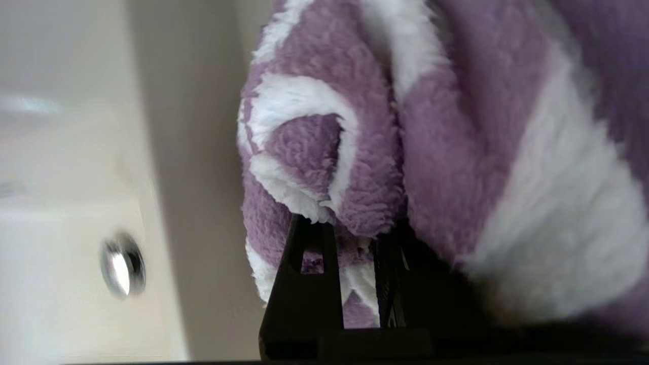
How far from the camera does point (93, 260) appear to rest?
15.21 inches

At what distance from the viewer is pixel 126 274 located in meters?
0.35

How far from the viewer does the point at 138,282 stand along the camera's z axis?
0.34 meters

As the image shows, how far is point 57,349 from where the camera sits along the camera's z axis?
467 millimetres
